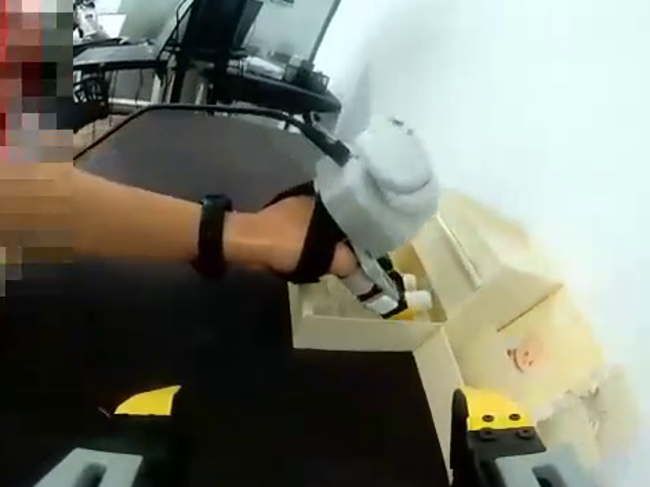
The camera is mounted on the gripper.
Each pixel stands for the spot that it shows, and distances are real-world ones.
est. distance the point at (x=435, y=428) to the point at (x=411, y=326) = 11 cm
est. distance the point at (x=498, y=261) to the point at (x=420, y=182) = 12 cm
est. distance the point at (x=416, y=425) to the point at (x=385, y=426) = 3 cm
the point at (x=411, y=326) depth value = 26 cm
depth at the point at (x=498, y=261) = 22 cm
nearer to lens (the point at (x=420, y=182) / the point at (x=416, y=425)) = the point at (x=420, y=182)
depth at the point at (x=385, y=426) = 22 cm
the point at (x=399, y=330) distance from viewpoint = 26 cm
